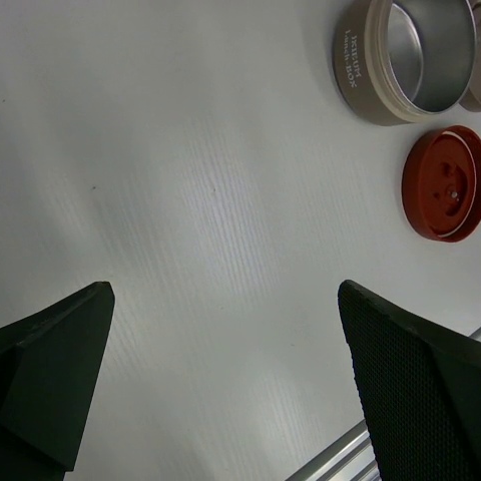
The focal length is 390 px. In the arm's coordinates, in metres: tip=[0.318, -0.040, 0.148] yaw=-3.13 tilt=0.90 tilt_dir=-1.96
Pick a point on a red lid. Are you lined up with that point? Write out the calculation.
Red lid: at (447, 169)
Going straight down, the gripper lands at: (138, 258)
Gap right in the image ≈ 0.323 m
Gap up in the image ≈ 0.074 m
Image right, in the arm's axes = (cos(yaw), sin(yaw)) = (cos(-3.13), sin(-3.13)) = (-1.000, -0.012)
Image up, in the arm's axes = (-sin(yaw), cos(yaw)) = (0.012, -1.000)
Move = gap right × image right + gap up × image up = 0.323 × (-1.000, -0.012) + 0.074 × (0.012, -1.000) = (-0.322, -0.078) m
New position = tip + move = (0.318, -0.040) + (-0.322, -0.078) = (-0.004, -0.118) m
Distance to move = √((-0.322)² + (-0.078)²) = 0.331 m
Lined up (within 0.02 m)? 0.331 ≥ 0.02, so no
